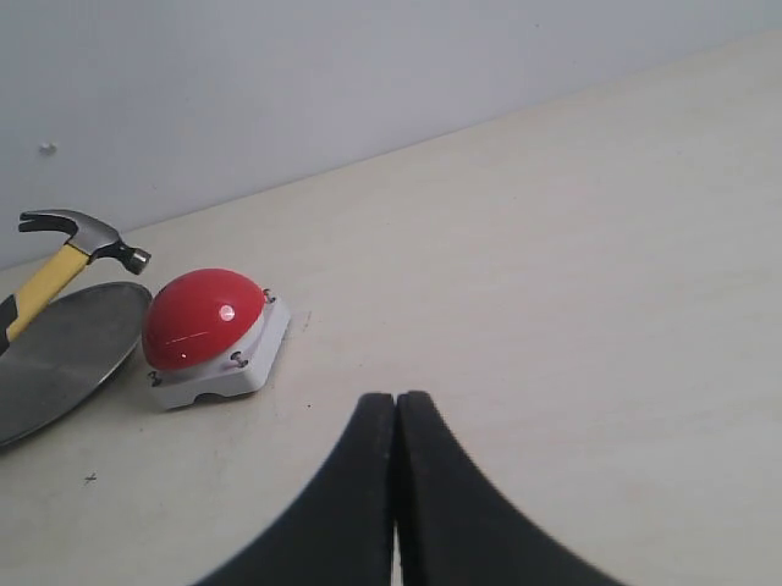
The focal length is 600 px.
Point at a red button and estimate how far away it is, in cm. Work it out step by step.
Position in the image: (208, 308)
Edges: (143, 343), (258, 286)
Span in pixels = sqrt((258 - 143)^2 + (343 - 286)^2) = 128 px
True span: about 8.9 cm
Depth = focal length * true span / span in pixels = 600 * 8.9 / 128 = 41.7 cm
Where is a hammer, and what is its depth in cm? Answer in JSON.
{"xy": [50, 280], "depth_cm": 38.9}
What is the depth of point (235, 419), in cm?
41.5
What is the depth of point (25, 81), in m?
0.661
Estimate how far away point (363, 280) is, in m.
0.499
